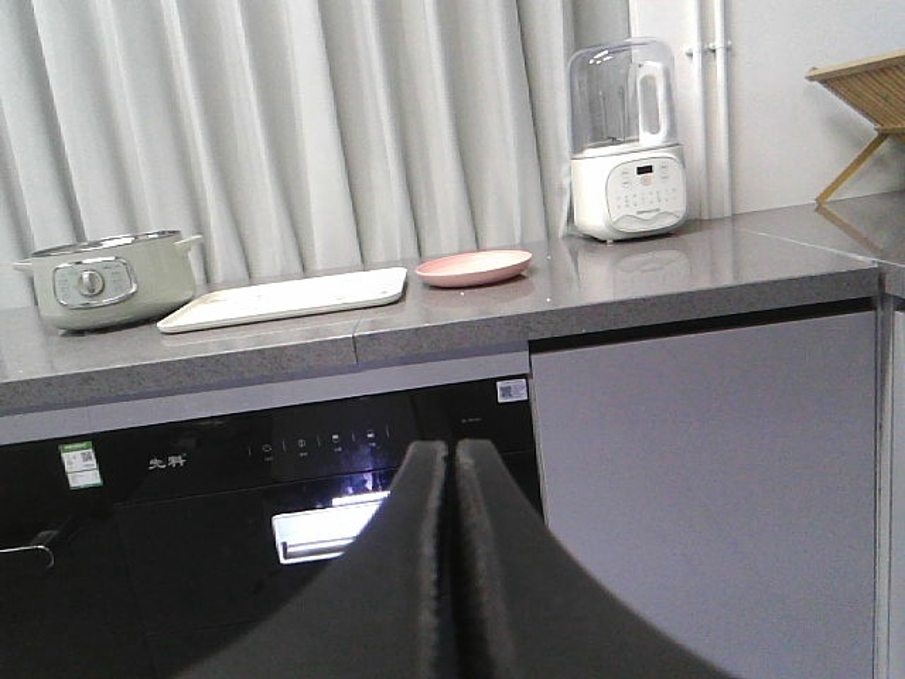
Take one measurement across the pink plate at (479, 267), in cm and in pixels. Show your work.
Real span ≈ 17.6 cm
Edge pixels: (421, 276), (529, 260)
Apparent span = √((529 - 421)² + (276 - 260)²) = 109 px
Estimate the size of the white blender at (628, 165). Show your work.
Real span ≈ 36.6 cm
Edge pixels: (623, 41), (631, 236)
Apparent span = √((631 - 623)² + (236 - 41)²) = 195 px
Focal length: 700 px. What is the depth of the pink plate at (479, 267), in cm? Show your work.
Distance from the camera = focal length · real span / apparent span = 700 · 17.6 / 109 = 113.0 cm
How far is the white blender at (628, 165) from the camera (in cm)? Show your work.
Distance from the camera = focal length · real span / apparent span = 700 · 36.6 / 195 = 131.4 cm
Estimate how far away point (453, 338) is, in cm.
92.2
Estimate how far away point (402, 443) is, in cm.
97.2
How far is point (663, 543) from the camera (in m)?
1.013
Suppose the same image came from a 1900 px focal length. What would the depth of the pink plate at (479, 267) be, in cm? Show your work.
Distance from the camera = focal length · real span / apparent span = 1900 · 17.6 / 109 = 306.8 cm
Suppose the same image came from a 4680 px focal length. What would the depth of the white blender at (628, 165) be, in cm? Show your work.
Distance from the camera = focal length · real span / apparent span = 4680 · 36.6 / 195 = 878.4 cm
